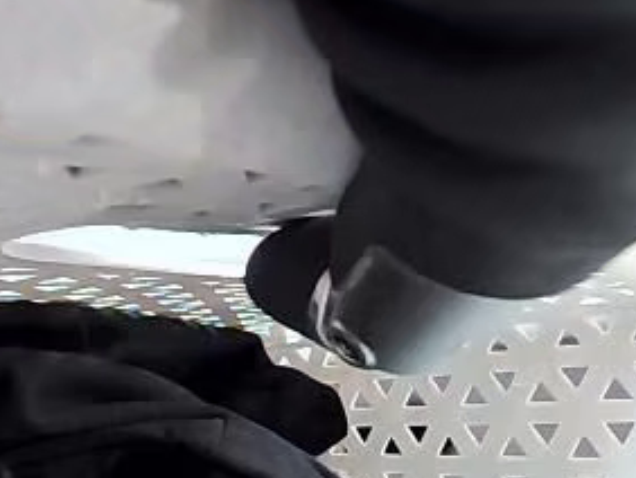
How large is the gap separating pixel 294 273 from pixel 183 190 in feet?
0.094

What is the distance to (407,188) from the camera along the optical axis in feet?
0.253

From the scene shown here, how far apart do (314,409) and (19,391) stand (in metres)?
0.115

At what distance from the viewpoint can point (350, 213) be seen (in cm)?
8.9

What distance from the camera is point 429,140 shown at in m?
0.070

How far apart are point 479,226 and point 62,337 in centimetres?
12.1

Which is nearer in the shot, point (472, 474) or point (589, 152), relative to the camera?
point (589, 152)

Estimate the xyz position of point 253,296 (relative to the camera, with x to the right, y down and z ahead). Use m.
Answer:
(-0.012, 0.010, 0.122)

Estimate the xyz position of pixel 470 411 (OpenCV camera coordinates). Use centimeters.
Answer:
(4.9, 5.8, 25.0)

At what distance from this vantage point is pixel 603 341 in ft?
0.766

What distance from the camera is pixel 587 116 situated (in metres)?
0.061

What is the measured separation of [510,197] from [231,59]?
3.1 cm

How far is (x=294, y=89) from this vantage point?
0.075 meters

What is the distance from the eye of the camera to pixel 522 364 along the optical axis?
24.7 centimetres

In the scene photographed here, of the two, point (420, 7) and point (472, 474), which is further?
point (472, 474)

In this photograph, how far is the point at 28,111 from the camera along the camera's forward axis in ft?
0.193

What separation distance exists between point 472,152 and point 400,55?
0.013 m

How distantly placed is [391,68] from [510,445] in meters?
0.203

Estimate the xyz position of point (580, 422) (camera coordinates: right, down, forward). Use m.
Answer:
(0.077, 0.055, 0.233)

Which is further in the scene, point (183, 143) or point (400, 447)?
point (400, 447)

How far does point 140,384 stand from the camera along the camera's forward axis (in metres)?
0.136
